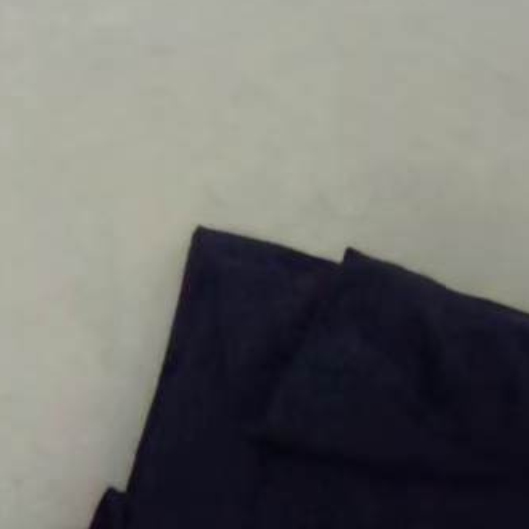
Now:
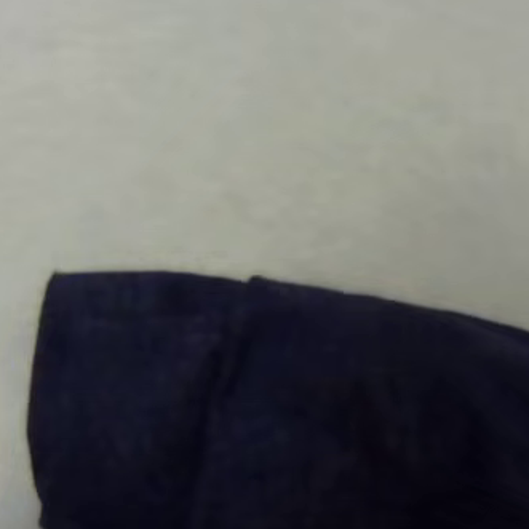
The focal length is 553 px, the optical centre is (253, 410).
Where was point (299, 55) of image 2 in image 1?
[382, 122]
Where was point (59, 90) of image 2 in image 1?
[201, 129]
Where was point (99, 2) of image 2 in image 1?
[224, 56]
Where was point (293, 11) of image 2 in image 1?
[376, 84]
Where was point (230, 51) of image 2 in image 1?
[332, 114]
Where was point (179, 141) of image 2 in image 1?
[300, 183]
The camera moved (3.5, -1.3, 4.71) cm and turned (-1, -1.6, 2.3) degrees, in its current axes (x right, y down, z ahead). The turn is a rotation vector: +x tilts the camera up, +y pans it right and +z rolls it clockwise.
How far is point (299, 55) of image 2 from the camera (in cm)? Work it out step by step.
Match in image 1: (382, 122)
Lens distortion: too large to triangulate
Estimated depth ≈ 12.8 cm
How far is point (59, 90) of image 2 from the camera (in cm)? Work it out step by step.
Match in image 1: (201, 129)
Lens distortion: too large to triangulate
Estimated depth ≈ 12.4 cm
